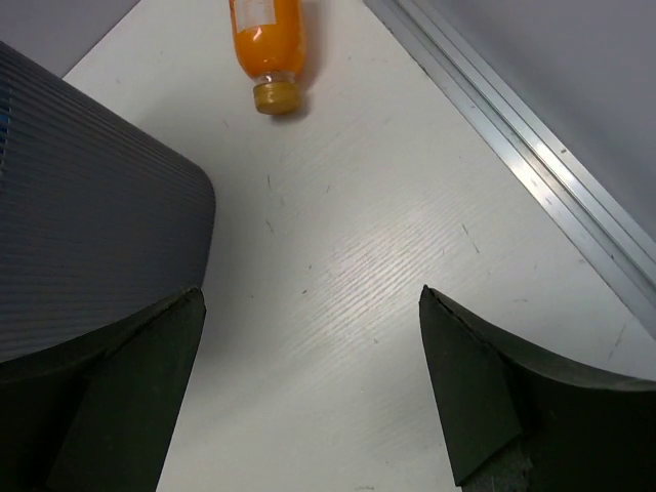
### Tell the distance of the fingers tips to the bottle at (268,26).
(A) 54.8 centimeters
(B) 26.7 centimeters
B

